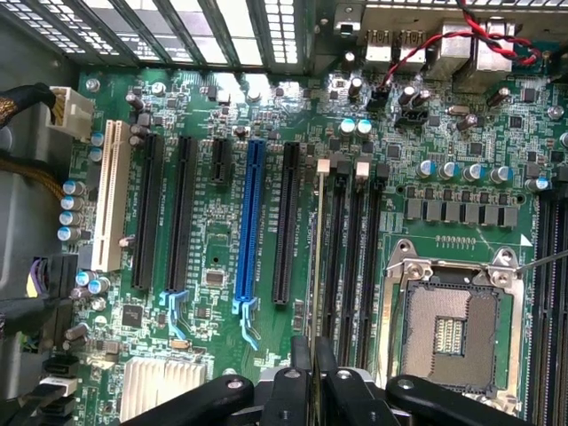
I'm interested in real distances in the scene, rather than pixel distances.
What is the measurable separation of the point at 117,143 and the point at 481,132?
0.676ft

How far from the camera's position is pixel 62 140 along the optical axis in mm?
209

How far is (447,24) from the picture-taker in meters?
0.172

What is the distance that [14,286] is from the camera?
18.7cm

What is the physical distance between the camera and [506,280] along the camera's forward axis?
18.8cm

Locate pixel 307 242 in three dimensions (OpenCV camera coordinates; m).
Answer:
(0.014, 0.015, 0.201)

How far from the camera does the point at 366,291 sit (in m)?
0.197

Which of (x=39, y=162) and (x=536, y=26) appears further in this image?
(x=39, y=162)

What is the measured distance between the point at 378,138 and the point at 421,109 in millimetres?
28

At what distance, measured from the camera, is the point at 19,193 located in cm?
18.7

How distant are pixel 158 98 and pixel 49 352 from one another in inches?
6.51

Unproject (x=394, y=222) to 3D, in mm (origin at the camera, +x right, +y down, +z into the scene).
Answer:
(63, 3, 198)

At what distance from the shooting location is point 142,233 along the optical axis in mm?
200

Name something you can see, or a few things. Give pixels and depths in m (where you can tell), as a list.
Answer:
- open CPU socket (448, 329): 0.193 m
- ram (319, 257)

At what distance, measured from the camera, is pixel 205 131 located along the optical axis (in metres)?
0.208

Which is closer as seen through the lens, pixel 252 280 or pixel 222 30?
pixel 222 30

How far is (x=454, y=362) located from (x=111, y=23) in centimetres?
25.2
